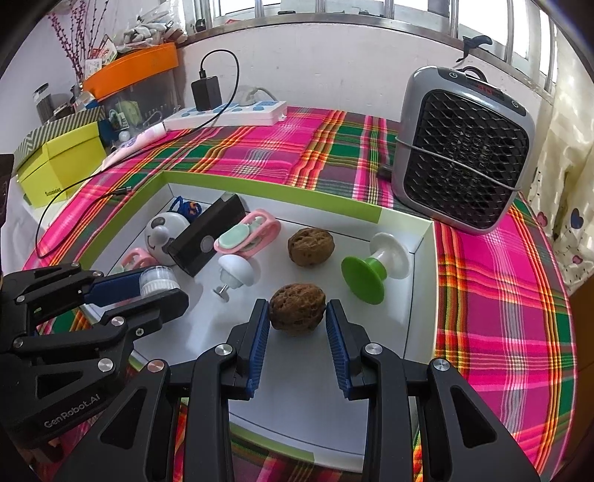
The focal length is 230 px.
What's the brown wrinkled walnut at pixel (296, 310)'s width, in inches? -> About 1.1 inches.
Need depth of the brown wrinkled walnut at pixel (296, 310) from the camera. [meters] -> That's 0.107 meters.
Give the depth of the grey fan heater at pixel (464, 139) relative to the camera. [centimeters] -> Depth: 11.5 centimeters.
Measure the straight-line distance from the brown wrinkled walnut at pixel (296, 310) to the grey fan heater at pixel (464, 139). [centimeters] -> 16.1 centimeters or so.
